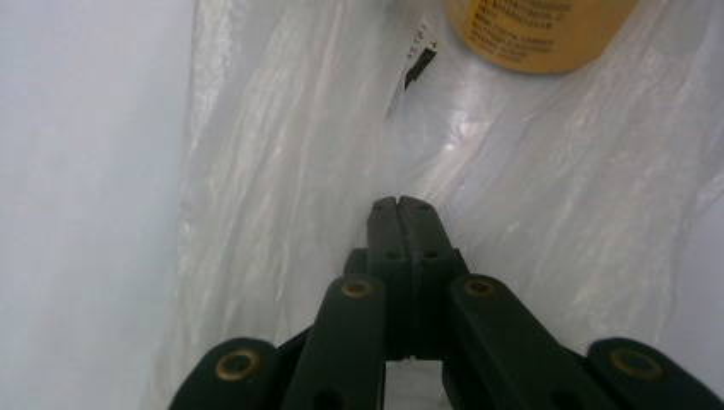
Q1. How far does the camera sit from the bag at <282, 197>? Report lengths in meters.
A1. Around 0.119 m.

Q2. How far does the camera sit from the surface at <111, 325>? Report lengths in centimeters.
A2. 12.8 cm from the camera.

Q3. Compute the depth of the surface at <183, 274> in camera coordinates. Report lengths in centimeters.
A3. 12.3 cm or so.

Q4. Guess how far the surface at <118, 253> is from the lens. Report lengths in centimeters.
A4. Maybe 13.2 cm.

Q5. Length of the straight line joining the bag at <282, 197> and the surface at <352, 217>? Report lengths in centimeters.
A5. Approximately 2.4 cm.

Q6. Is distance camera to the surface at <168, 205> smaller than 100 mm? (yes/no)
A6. no

